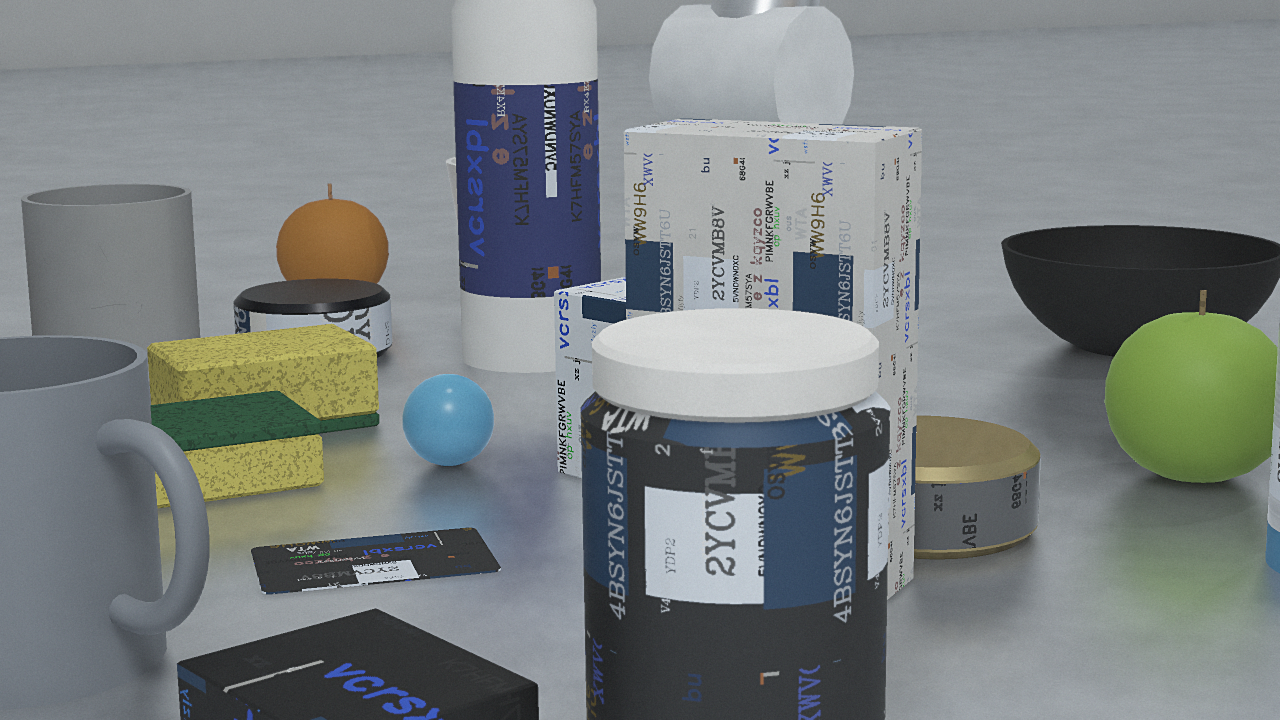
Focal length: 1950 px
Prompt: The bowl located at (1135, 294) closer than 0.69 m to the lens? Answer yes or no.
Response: no

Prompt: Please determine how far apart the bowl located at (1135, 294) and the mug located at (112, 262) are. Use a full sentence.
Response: The direct distance between the bowl located at (1135, 294) and the mug located at (112, 262) works out to 0.520 m.

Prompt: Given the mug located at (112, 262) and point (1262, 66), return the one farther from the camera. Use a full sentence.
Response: As for the mug located at (112, 262) and point (1262, 66), the farther away is point (1262, 66).

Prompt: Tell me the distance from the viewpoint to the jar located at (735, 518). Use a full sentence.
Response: The camera sees the jar located at (735, 518) at a depth of 0.487 m.

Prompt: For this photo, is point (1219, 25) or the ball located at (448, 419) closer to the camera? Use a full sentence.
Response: Between point (1219, 25) and the ball located at (448, 419), the one more in the foreground is the ball located at (448, 419).

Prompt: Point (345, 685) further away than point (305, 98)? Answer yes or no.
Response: no

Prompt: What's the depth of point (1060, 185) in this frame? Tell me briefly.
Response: The camera is separated from point (1060, 185) by 1.724 m.

